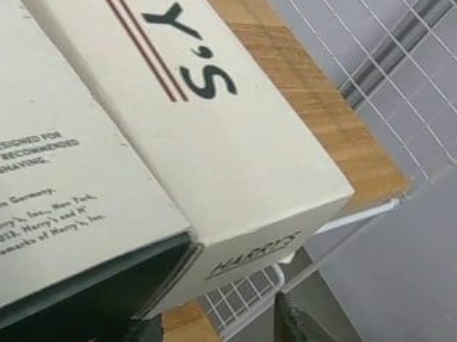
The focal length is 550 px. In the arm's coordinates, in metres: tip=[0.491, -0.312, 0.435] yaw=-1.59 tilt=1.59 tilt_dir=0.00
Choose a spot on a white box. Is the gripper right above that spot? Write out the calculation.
White box: at (255, 187)
Where the gripper would land: (215, 308)
Gap right in the image ≈ -0.014 m (measured in the arm's xy plane; from this camera angle, the point appears right of the landing spot)
Gap up in the image ≈ 0.001 m
Image right, in the arm's axes = (cos(yaw), sin(yaw)) = (cos(-1.59), sin(-1.59)) = (-0.019, -1.000)
Image up, in the arm's axes = (-sin(yaw), cos(yaw)) = (1.000, -0.019)
Move = gap right × image right + gap up × image up = -0.014 × (-0.019, -1.000) + 0.001 × (1.000, -0.019) = (0.001, 0.014) m
Target = tip + move = (0.491, -0.312) + (0.001, 0.014) = (0.492, -0.298) m
Length of the move = √(0.001² + 0.014²) = 0.014 m
Lined up (within 0.02 m)? 0.014 < 0.02, so yes
